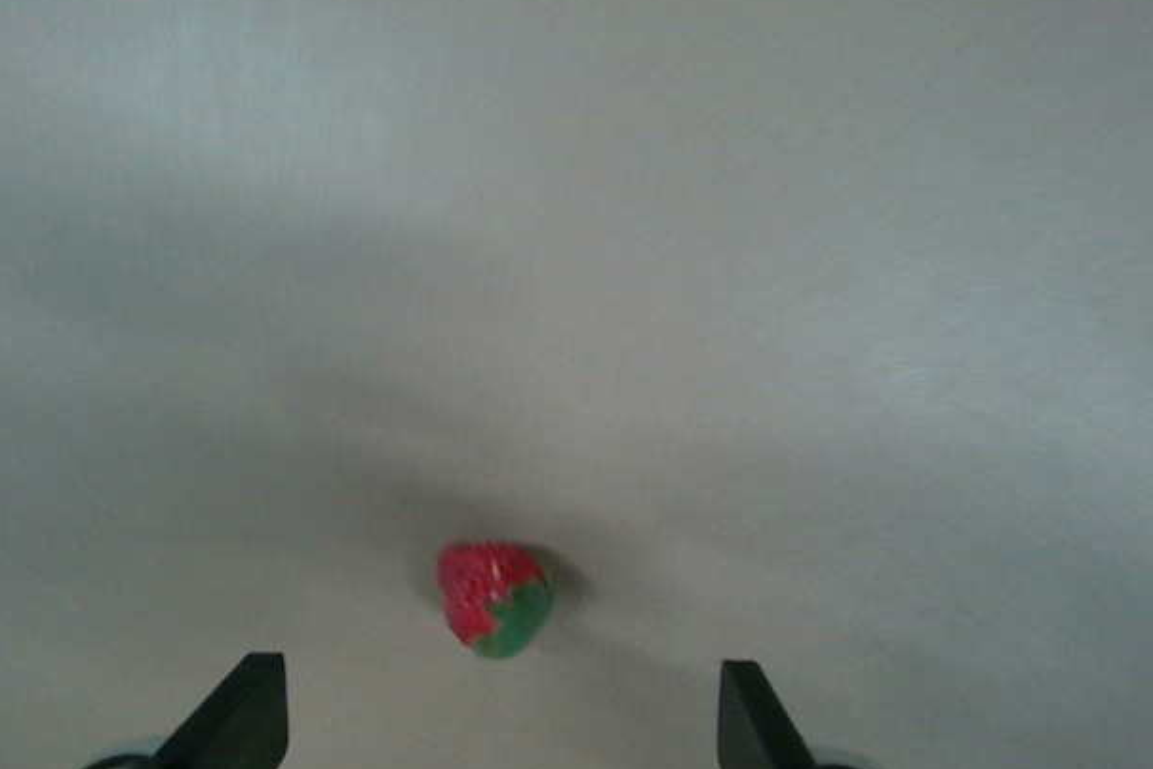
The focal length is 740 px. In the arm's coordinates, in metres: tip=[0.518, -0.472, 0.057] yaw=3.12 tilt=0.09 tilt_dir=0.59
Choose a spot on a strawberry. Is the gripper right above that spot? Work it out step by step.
Strawberry: at (495, 585)
Spot straight below the gripper: (522, 627)
Gap right in the image ≈ -0.007 m
Gap up in the image ≈ 0.012 m
Image right, in the arm's axes = (cos(yaw), sin(yaw)) = (cos(3.12), sin(3.12)) = (-1.000, 0.022)
Image up, in the arm's axes = (-sin(yaw), cos(yaw)) = (-0.022, -1.000)
Move = gap right · image right + gap up · image up = -0.007 · (-1.000, 0.022) + 0.012 · (-0.022, -1.000) = (0.007, -0.012) m
Target = tip + move = (0.518, -0.472) + (0.007, -0.012) = (0.525, -0.484) m
Distance to move = √(0.007² + (-0.012)²) = 0.014 m
Lined up (within 0.02 m)? 0.014 < 0.02, so yes
